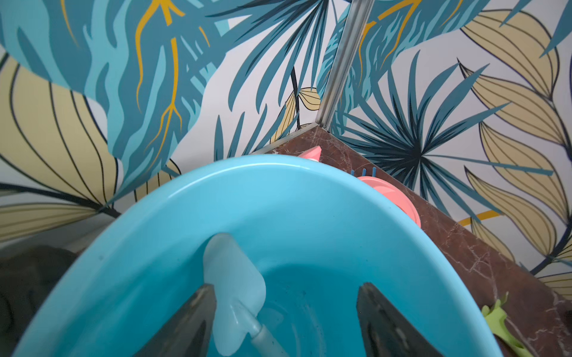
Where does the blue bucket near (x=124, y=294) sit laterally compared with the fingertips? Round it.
3 in to the left
